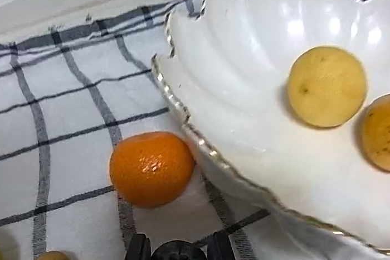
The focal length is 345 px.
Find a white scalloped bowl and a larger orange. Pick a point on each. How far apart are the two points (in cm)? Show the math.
White scalloped bowl: pixel (229, 60), depth ≈ 26.4 cm
Larger orange: pixel (152, 168), depth ≈ 18.1 cm
Offset in the image plane ≈ 9.8 cm
Depth offset = 26.4 - 18.1 = 8.3 cm
Straight-line distance = sqrt(offset in the image plane^2 + depth offset^2) = sqrt(9.8^2 + 8.3^2) = 12.8 cm
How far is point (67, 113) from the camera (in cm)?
27.3
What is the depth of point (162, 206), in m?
0.203
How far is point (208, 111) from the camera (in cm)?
22.0
